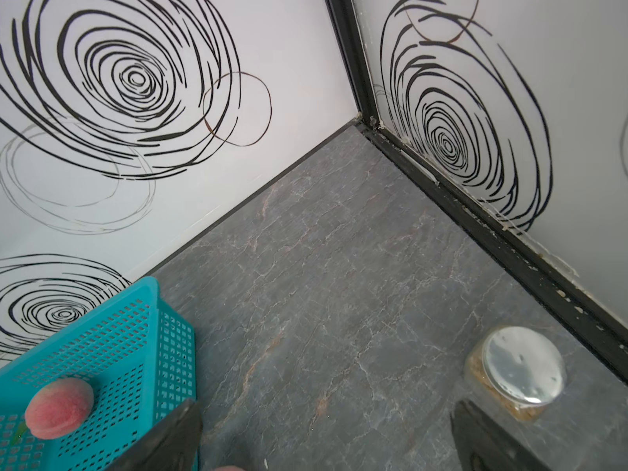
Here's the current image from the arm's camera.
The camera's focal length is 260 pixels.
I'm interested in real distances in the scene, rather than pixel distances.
Going straight from the spot at x=55, y=405 to the spot at x=440, y=117 covers 26.4 inches.
Out of the spot at x=513, y=285 and the spot at x=440, y=117, closest to the camera is the spot at x=513, y=285.
Between the spot at x=172, y=367 and the spot at x=444, y=436, the one that lies farther from the camera is the spot at x=172, y=367.
Comparing the spot at x=29, y=437 with the spot at x=475, y=332, the object at greater depth is the spot at x=29, y=437.
The spot at x=55, y=405 appears at a camera distance of 15.8 inches.
